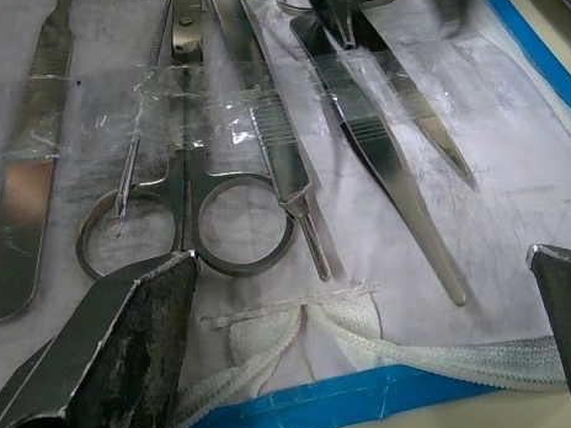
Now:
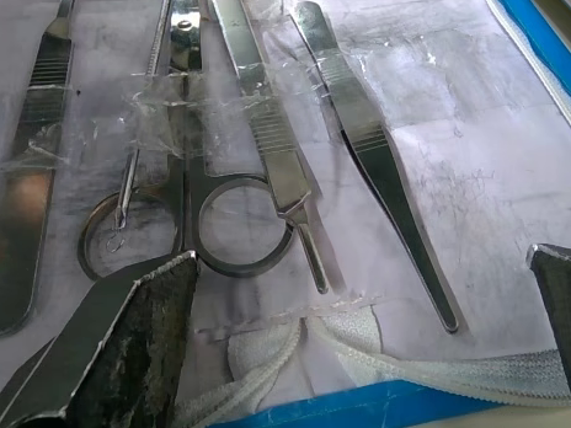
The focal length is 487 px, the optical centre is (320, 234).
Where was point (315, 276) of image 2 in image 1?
[317, 264]
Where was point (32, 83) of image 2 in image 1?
[32, 73]
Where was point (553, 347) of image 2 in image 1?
[549, 335]
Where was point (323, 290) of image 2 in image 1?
[324, 278]
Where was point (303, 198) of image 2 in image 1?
[303, 190]
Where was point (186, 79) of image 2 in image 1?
[187, 71]
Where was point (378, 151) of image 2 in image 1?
[379, 143]
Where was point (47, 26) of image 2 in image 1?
[46, 17]
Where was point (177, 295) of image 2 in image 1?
on the gripper
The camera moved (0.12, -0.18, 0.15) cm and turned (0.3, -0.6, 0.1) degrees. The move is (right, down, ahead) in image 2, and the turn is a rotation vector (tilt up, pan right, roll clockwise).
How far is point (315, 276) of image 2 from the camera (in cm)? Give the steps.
Match in image 1: (317, 264)
Lens distortion: small
Without the rotation = (317, 264) rotated by (-0.3, 0.6, -0.1) degrees = (322, 267)
Parallax in y = 267 - 276 = -9 px, too small to triangulate
Depth by eye ≈ 10.4 cm
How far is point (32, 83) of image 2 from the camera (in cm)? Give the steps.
Match in image 1: (32, 73)
Lens distortion: small
Without the rotation = (32, 73) rotated by (-0.3, 0.6, -0.1) degrees = (39, 77)
Parallax in x = 39 - 32 = 7 px, too small to triangulate
Depth by eye ≈ 13.7 cm
